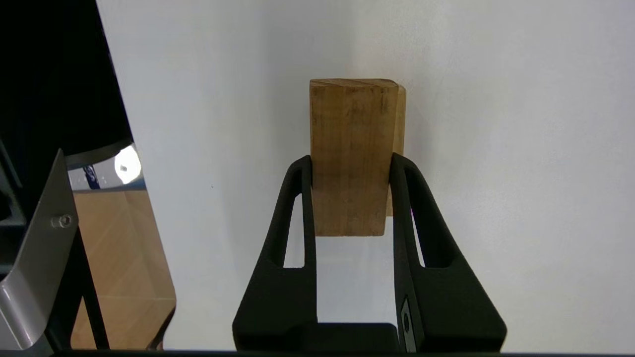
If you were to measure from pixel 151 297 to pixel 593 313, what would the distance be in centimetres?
136.9

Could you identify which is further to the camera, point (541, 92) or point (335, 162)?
point (541, 92)

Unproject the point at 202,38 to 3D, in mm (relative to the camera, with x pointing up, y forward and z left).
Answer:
(82, 184, 67)

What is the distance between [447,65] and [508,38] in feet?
0.11

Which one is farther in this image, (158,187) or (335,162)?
(158,187)

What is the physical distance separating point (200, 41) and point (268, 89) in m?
0.05

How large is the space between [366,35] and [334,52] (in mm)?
19

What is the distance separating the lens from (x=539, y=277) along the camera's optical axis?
227 millimetres

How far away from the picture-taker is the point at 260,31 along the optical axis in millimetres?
179

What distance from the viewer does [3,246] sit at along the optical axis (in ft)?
0.65

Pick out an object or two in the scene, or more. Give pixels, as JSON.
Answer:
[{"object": "paler arched block", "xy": [401, 124]}, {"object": "slab", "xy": [349, 148]}]

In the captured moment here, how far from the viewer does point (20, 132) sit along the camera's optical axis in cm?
19.9

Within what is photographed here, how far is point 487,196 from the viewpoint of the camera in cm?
20.7

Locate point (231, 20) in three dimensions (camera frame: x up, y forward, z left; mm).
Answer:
(90, 178, 48)

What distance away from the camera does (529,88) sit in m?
0.18

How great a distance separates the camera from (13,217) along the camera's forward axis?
0.657ft

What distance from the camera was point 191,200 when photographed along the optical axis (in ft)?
0.73
